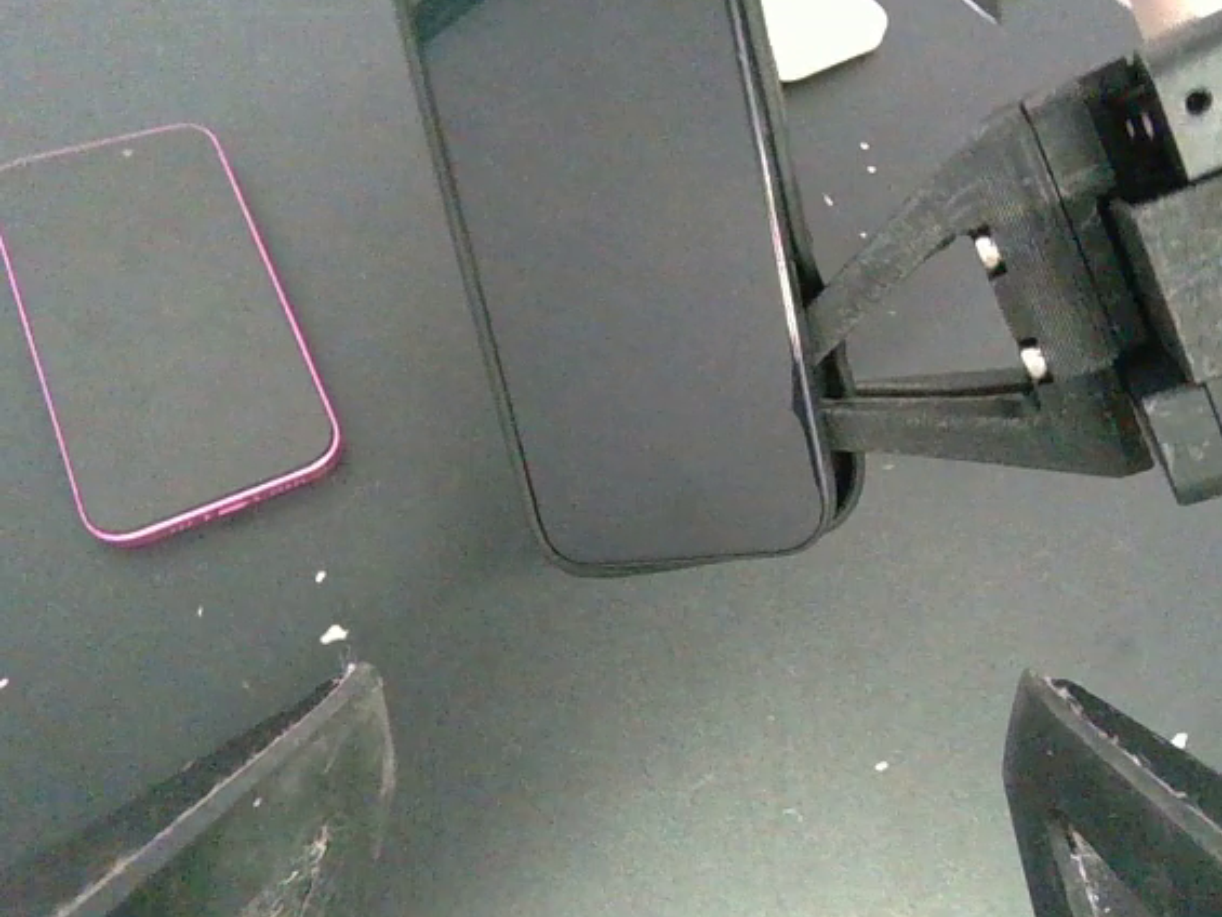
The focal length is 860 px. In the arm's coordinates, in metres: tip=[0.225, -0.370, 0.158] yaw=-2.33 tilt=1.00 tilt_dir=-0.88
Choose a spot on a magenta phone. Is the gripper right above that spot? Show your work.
Magenta phone: pixel (189, 409)
Where the gripper would land: (593, 850)
Offset right in the picture ≈ -0.130 m
Offset up in the picture ≈ 0.114 m
Picture right, in the arm's axes = (cos(yaw), sin(yaw)) = (cos(-2.33), sin(-2.33)) = (-0.688, -0.725)
Picture up, in the arm's axes = (-sin(yaw), cos(yaw)) = (0.725, -0.688)
Move = offset right × picture right + offset up × picture up = -0.130 × (-0.688, -0.725) + 0.114 × (0.725, -0.688) = (0.172, 0.016) m
Goal = tip + move = (0.225, -0.370) + (0.172, 0.016) = (0.397, -0.354) m
Distance to move = √(0.172² + 0.016²) = 0.173 m
Lined up (within 0.02 m)? 0.173 ≥ 0.02, so no
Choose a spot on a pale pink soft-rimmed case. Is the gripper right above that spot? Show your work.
Pale pink soft-rimmed case: pixel (319, 468)
Where the gripper would land: (593, 850)
Offset right in the picture ≈ -0.089 m
Offset up in the picture ≈ 0.099 m
Picture right, in the arm's axes = (cos(yaw), sin(yaw)) = (cos(-2.33), sin(-2.33)) = (-0.688, -0.725)
Picture up, in the arm's axes = (-sin(yaw), cos(yaw)) = (0.725, -0.688)
Move = offset right × picture right + offset up × picture up = -0.089 × (-0.688, -0.725) + 0.099 × (0.725, -0.688) = (0.133, -0.004) m
Goal = tip + move = (0.225, -0.370) + (0.133, -0.004) = (0.358, -0.374) m
Distance to move = √(0.133² + (-0.004)²) = 0.133 m
Lined up (within 0.02 m)? 0.133 ≥ 0.02, so no
